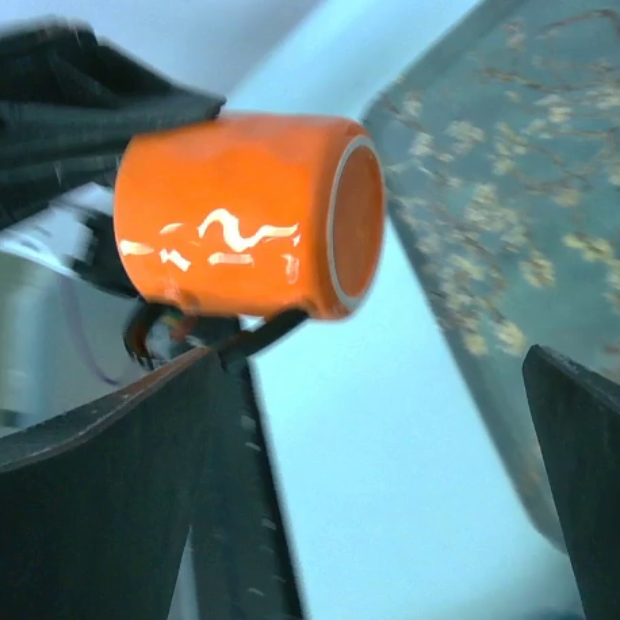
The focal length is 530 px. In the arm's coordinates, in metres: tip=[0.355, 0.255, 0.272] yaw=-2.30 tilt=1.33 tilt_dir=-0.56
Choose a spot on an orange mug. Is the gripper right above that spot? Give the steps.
Orange mug: at (251, 214)
Where the gripper would land: (603, 443)
Error right in the picture ≈ -0.041 m
Error up in the picture ≈ 0.055 m
Picture right, in the arm's axes = (cos(yaw), sin(yaw)) = (cos(-2.30), sin(-2.30)) = (-0.666, -0.746)
Picture up, in the arm's axes = (-sin(yaw), cos(yaw)) = (0.746, -0.666)
Move = error right * picture right + error up * picture up = -0.041 * (-0.666, -0.746) + 0.055 * (0.746, -0.666) = (0.068, -0.006) m
New position = tip + move = (0.355, 0.255) + (0.068, -0.006) = (0.423, 0.249) m
Distance to move = sqrt(0.068^2 + (-0.006)^2) = 0.068 m
Lined up (within 0.02 m)? 0.068 >= 0.02, so no
